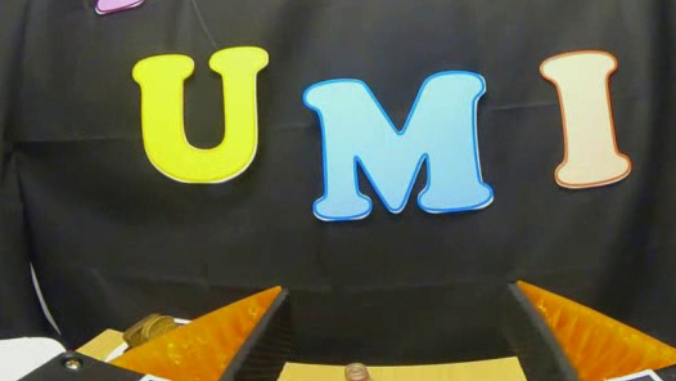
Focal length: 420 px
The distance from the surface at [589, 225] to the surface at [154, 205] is 95 cm.
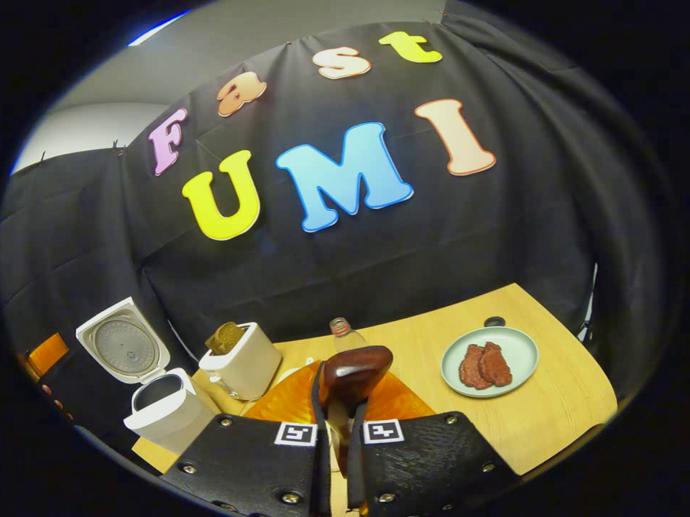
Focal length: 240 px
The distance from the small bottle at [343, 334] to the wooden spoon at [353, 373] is 31 cm.
